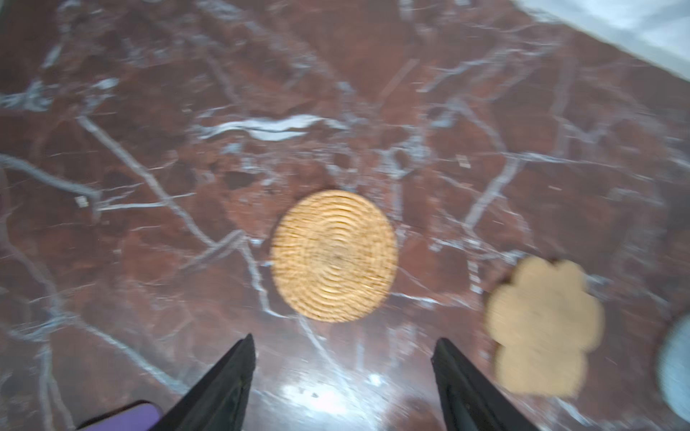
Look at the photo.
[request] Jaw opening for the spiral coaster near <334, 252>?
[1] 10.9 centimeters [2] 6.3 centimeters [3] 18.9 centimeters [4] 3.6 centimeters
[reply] 1
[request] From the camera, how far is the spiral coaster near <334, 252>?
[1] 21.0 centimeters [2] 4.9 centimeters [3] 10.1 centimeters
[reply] 1
